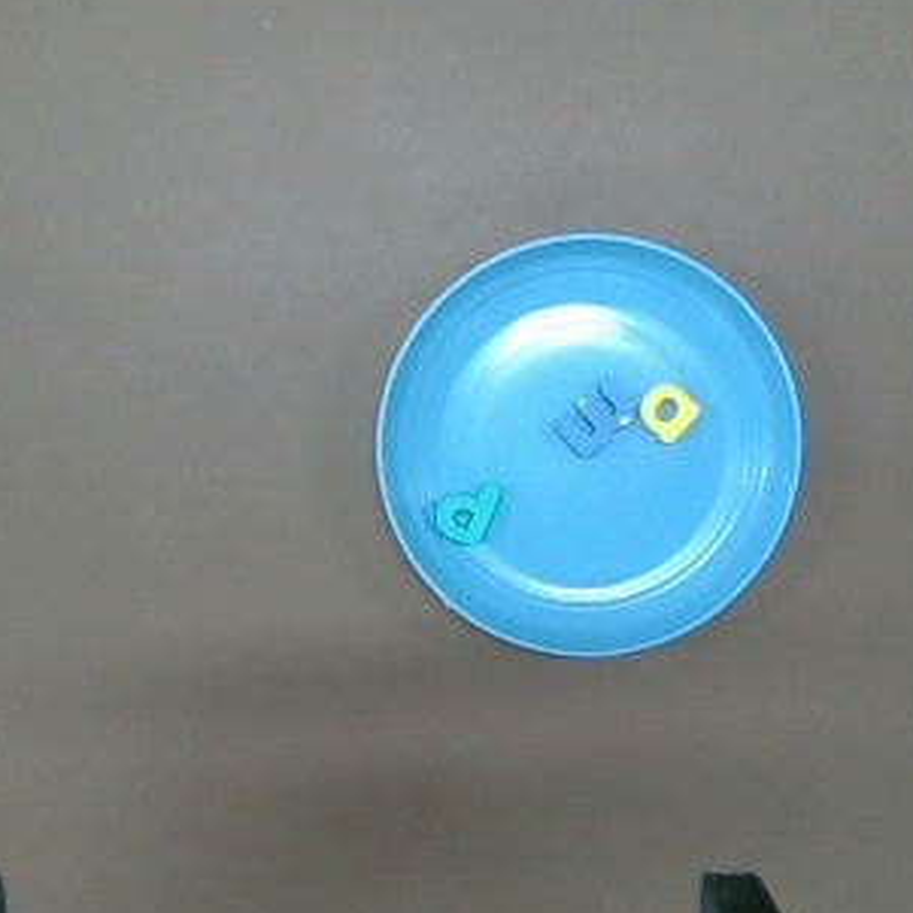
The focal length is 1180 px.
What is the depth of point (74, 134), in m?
0.567
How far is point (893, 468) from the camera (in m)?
0.569
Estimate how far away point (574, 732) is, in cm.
58.1
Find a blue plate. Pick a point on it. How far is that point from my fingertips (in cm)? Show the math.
Where the fingertips would meet: at (357, 900), depth ≈ 16.4 cm
Blue plate: at (586, 441), depth ≈ 56.1 cm
Forward = object depth − fingertip depth = 56.1 − 16.4 = 39.7 cm
Right of the fingertips ≈ 8.5 cm
Down from the fingertips ≈ -6.9 cm
Distance = √(forward² + right² + down²) = √(39.7² + 8.5² + (-6.9)²) = 41.2 cm
